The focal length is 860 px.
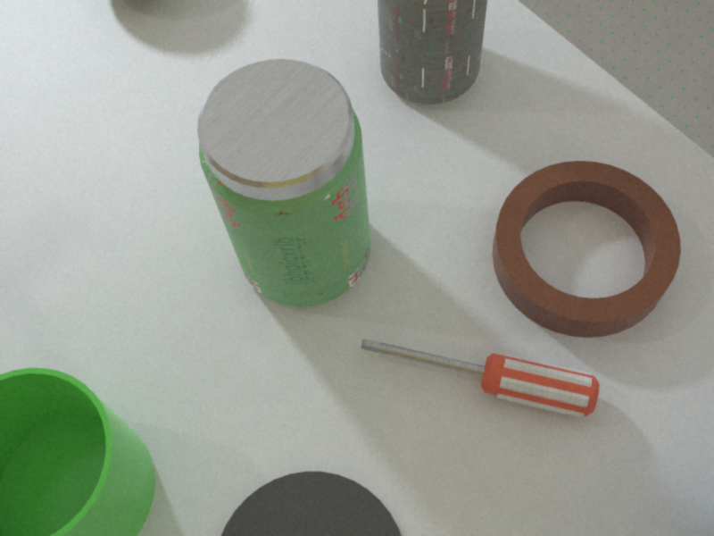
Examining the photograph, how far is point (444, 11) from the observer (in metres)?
0.487

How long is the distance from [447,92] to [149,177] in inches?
7.88

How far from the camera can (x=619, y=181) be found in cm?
51.1

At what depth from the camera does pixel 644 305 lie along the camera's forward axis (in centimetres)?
47.6

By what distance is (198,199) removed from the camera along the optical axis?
0.549 m

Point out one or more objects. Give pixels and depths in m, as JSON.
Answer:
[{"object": "screwdriver", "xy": [515, 379], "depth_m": 0.463}, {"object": "jar", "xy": [288, 179], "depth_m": 0.391}]

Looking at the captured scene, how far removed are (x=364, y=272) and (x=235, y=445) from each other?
0.127m

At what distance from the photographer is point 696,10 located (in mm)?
1372

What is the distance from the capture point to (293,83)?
414mm

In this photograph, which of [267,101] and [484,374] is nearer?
[267,101]

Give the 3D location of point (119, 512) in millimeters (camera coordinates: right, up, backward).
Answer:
(-117, -120, -424)

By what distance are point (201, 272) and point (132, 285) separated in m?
0.042

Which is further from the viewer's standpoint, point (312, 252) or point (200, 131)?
point (312, 252)

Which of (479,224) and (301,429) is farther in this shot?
(479,224)

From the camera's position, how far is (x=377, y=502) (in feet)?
1.498

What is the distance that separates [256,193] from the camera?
0.398 meters

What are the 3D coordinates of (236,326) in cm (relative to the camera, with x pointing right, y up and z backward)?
(-7.1, -3.5, -50.9)

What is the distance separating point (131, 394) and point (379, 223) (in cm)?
17.9
